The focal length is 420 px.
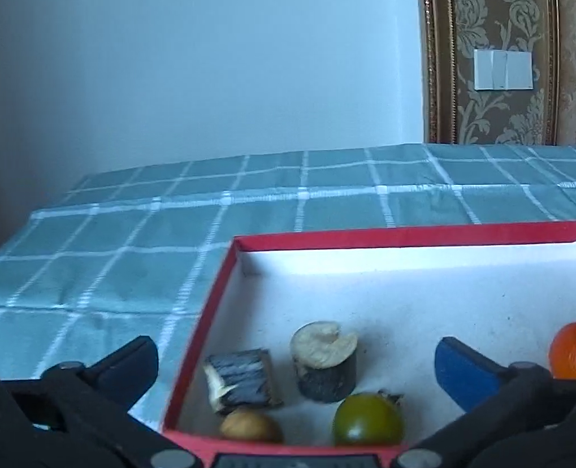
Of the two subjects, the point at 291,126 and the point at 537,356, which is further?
the point at 291,126

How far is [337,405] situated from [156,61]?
2.415ft

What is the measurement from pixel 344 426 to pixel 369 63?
801 mm

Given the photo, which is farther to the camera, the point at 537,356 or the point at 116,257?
the point at 116,257

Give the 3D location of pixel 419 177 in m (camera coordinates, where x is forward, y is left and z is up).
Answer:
(0.518, -0.167, 0.072)

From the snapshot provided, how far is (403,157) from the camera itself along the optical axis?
0.583 meters

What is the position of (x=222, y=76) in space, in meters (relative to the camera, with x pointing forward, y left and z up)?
(0.784, 0.130, 0.310)

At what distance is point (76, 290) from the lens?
13.83 inches

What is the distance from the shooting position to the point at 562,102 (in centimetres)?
93.7

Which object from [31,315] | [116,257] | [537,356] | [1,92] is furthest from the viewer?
[1,92]

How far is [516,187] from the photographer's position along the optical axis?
1.521ft

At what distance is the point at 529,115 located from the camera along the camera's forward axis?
870mm

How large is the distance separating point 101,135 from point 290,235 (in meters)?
0.619

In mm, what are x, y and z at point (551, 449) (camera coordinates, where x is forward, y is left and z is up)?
(55, -45, -37)

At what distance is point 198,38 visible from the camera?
2.441 feet

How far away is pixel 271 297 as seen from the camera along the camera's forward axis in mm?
316

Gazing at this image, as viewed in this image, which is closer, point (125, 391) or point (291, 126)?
point (125, 391)

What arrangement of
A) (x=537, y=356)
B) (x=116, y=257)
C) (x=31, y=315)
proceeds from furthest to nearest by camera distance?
(x=116, y=257)
(x=31, y=315)
(x=537, y=356)

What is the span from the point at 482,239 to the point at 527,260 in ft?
0.155

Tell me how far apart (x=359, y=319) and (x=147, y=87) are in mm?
677

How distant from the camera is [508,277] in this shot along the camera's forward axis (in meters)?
0.304

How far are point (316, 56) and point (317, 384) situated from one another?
73.5 cm

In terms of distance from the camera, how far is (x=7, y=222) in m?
0.798
